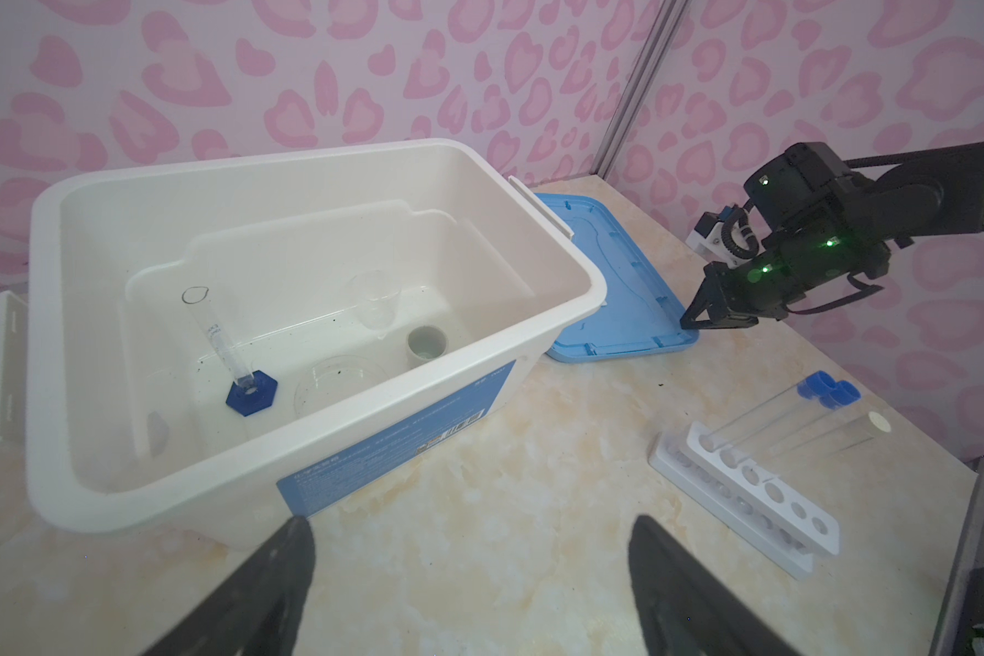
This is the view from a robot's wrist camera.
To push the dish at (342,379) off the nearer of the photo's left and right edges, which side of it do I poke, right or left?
right
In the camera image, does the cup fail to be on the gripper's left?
no
